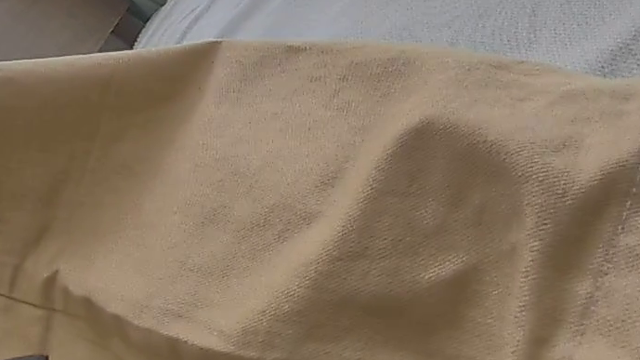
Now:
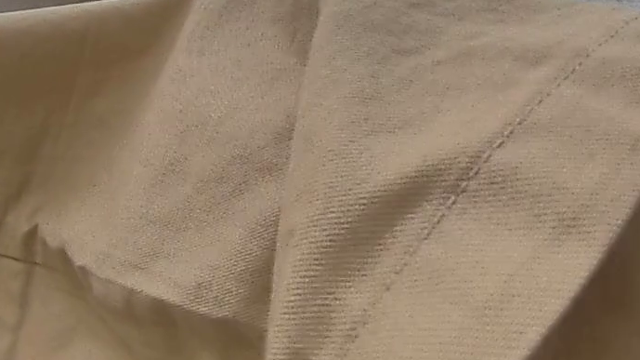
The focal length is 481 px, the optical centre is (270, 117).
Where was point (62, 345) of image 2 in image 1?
out of view
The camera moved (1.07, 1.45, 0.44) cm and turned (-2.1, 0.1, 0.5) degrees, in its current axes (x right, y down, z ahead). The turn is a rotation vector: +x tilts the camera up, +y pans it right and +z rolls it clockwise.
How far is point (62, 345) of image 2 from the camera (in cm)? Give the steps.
In image 1: out of view, so can't triangulate
Estimated depth ≈ 13.9 cm
